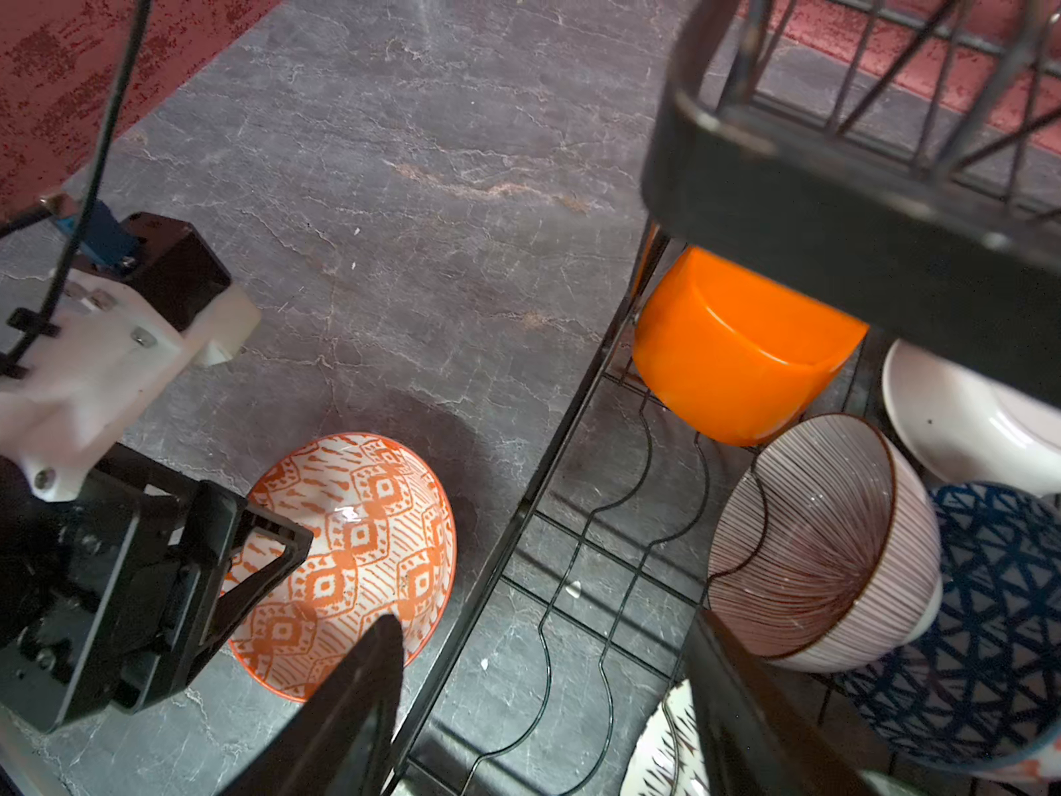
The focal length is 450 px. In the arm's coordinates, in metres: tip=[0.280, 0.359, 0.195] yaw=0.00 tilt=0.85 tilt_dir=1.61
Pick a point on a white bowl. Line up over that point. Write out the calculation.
White bowl: pixel (985, 427)
Going straight down, the gripper lands at: (556, 608)
Offset right in the image: about 0.211 m
Offset up in the image: about 0.079 m
Image right, in the arm's axes = (cos(yaw), sin(yaw)) = (cos(0.00), sin(0.00)) = (1.000, 0.000)
Image up, in the arm's axes = (-sin(yaw), cos(yaw)) = (0.000, 1.000)
Move = offset right * image right + offset up * image up = 0.211 * (1.000, 0.000) + 0.079 * (0.000, 1.000) = (0.211, 0.079) m
New position = tip + move = (0.280, 0.359) + (0.211, 0.079) = (0.491, 0.438) m
Distance to move = sqrt(0.211^2 + 0.079^2) = 0.225 m
Lined up before the move (within 0.02 m)? 0.225 >= 0.02, so no
